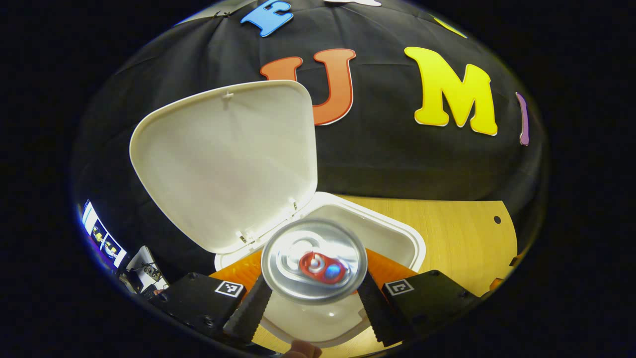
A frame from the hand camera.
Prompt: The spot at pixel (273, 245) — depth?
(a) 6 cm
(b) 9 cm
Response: (b) 9 cm

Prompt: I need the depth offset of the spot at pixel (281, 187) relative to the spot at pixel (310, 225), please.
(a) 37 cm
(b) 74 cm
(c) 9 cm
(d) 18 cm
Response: (c) 9 cm

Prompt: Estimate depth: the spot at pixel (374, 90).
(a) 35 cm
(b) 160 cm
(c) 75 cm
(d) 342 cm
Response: (a) 35 cm

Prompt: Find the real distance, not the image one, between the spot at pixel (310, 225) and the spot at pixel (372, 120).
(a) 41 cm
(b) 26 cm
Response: (a) 41 cm

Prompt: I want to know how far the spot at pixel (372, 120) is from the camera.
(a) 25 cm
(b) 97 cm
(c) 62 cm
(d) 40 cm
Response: (d) 40 cm

